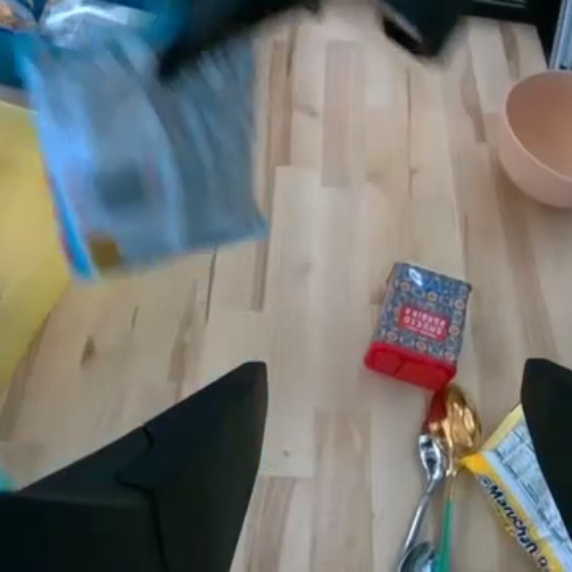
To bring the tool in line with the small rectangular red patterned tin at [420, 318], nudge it right.
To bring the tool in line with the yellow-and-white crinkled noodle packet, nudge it right.
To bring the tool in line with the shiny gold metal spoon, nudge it right.
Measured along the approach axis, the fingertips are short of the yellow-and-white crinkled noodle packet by 18.5 cm.
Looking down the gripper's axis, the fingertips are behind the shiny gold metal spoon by 23.1 cm.
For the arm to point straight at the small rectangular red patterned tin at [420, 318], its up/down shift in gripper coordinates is 9.8 cm down.
